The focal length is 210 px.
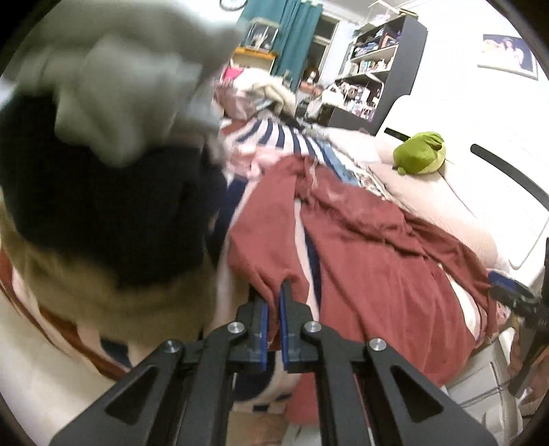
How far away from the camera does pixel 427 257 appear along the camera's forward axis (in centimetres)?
36.5

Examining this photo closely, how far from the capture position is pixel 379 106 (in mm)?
1315

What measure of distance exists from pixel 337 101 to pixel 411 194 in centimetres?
167.5

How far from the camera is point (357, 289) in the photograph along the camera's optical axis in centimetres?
22.7

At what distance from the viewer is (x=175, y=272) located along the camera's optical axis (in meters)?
0.14

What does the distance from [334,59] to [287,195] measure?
10.683 feet

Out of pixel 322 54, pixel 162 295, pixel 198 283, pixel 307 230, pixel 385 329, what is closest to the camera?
pixel 162 295

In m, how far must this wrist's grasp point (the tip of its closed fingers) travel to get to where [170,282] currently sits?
0.08

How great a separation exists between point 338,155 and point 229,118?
59.9cm

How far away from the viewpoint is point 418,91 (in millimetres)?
1105

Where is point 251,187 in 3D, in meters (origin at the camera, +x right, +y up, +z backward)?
(-0.040, 0.085, -0.396)

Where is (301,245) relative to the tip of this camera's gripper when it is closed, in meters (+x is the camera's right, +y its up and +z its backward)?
(0.041, 0.017, -0.163)

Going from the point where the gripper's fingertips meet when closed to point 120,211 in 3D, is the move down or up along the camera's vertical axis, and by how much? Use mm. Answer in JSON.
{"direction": "up", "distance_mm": 46}

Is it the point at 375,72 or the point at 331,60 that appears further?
the point at 331,60

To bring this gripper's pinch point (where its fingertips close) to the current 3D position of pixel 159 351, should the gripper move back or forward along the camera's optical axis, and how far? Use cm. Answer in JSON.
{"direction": "back", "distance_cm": 7.2}

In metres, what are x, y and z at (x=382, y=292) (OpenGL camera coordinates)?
(0.139, -0.076, -0.234)

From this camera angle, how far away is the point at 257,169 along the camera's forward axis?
1.526 feet

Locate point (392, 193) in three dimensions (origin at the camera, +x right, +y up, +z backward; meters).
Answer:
(0.427, 0.138, -0.655)

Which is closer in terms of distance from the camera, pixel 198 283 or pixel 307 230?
pixel 198 283

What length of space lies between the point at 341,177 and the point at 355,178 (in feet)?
0.29

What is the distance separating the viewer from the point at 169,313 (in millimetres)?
138

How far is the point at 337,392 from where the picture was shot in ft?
0.14

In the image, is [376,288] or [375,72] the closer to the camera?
[376,288]

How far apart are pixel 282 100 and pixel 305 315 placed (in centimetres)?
204.1

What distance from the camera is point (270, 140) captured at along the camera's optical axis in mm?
828

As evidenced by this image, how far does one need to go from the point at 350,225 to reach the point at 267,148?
0.31 m

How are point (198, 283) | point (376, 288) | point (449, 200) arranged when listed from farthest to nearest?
point (449, 200) → point (376, 288) → point (198, 283)
